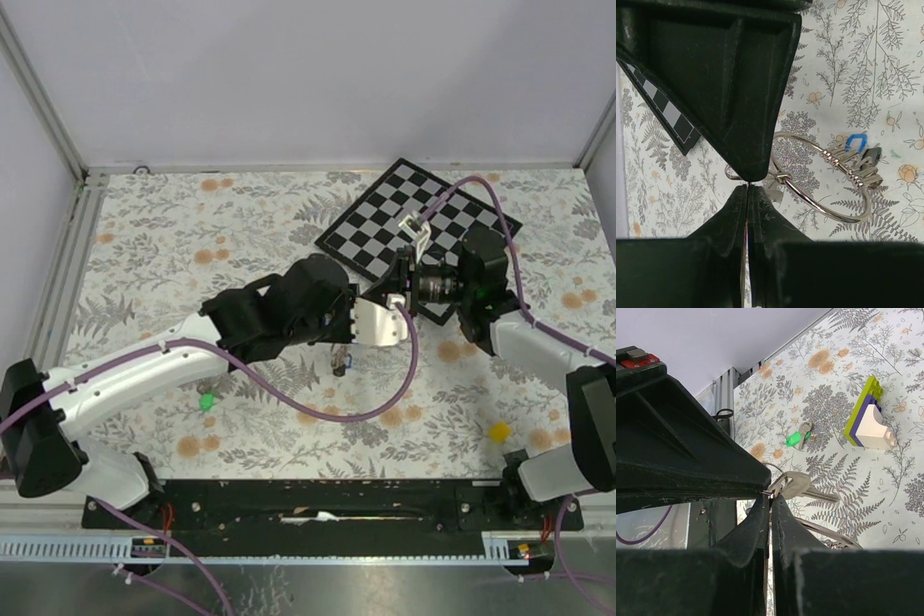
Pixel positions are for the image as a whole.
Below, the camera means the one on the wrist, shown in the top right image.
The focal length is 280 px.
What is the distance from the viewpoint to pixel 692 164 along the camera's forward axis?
0.47 meters

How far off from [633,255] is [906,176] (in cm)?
31.2

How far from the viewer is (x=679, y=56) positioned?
0.11 metres

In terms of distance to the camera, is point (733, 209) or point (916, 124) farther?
point (916, 124)

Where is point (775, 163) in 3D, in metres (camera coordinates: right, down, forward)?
(0.007, 0.013, 0.376)

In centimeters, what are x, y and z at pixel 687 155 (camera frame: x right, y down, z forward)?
(-14.5, 0.3, 47.8)

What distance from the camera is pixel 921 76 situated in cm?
27.8

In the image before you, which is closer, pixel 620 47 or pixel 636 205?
pixel 620 47

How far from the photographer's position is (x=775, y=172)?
38.3cm

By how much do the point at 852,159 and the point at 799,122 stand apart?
82 mm

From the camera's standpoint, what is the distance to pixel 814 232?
36.6cm

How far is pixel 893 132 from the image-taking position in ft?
0.98

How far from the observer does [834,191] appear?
343 mm

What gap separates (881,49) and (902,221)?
0.606 feet

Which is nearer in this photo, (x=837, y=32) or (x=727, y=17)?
(x=727, y=17)

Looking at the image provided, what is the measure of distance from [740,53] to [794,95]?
245 mm

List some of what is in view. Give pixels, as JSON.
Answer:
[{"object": "thin silver keyring", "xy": [826, 210]}]

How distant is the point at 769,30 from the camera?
0.370 feet
